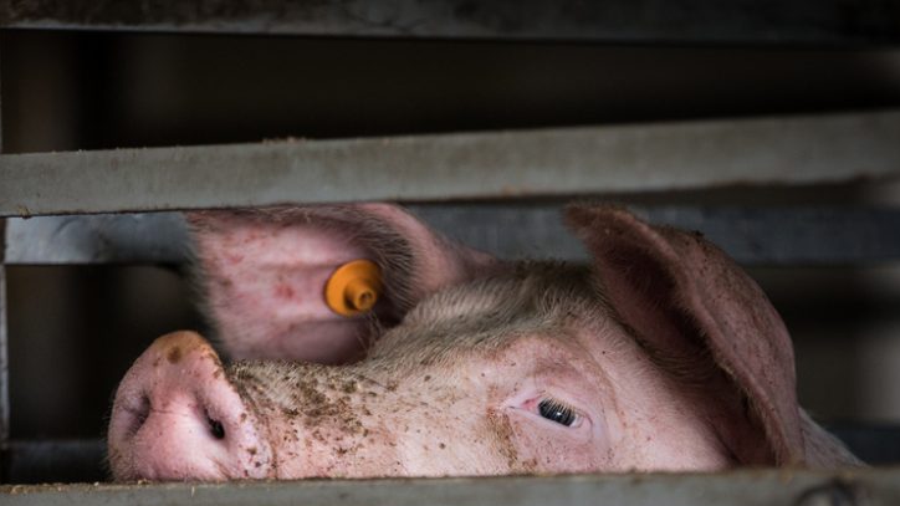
The pig sits 967 mm from the camera.
Measured point to point, the pig seen at (463, 359) and the point at (569, 162) are 247 mm apart.
The point at (453, 417) is at a depth of 930 mm.
From where the picture was taken, the point at (569, 162) is about 733 mm away.
Of the point at (470, 178) and the point at (653, 454), the one in front from the camera's view is the point at (470, 178).
